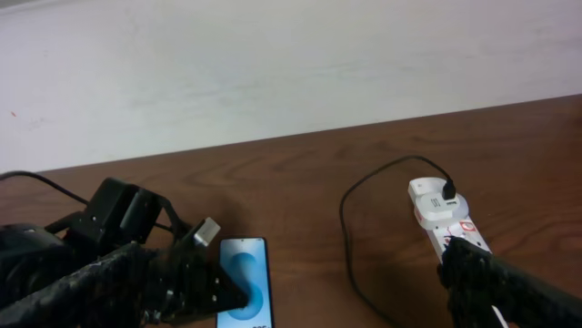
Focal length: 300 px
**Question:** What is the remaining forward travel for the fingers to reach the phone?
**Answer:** 12.1 inches or so.

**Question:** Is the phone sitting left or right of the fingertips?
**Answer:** Left, as far as I can tell.

